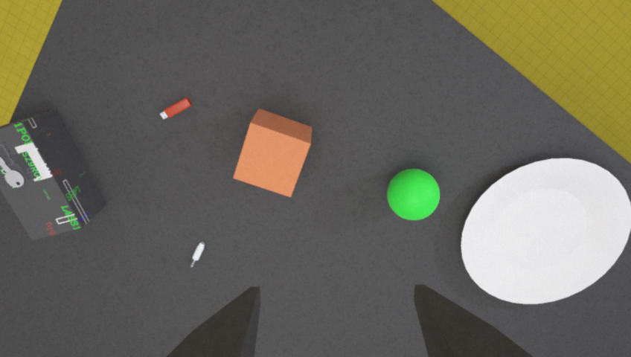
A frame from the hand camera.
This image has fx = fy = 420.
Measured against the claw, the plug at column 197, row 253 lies left.
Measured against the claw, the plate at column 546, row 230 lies right.
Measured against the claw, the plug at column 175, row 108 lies left.
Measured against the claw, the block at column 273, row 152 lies left.
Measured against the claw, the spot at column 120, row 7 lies left.
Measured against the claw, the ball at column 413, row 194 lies right.
